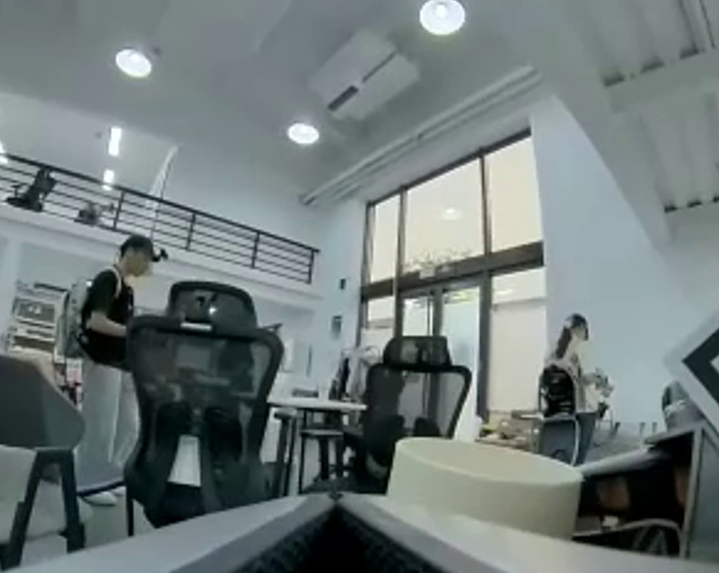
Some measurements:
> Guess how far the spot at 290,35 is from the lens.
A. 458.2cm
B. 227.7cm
A.
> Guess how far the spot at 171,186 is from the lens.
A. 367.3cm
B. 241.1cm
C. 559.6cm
C.
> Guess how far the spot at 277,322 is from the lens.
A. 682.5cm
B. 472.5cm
A.
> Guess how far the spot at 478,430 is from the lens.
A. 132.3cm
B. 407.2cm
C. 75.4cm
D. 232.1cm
B.
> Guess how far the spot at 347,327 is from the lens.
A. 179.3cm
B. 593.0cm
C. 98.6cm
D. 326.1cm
B.
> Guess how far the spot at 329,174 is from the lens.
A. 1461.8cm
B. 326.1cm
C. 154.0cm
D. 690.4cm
D.
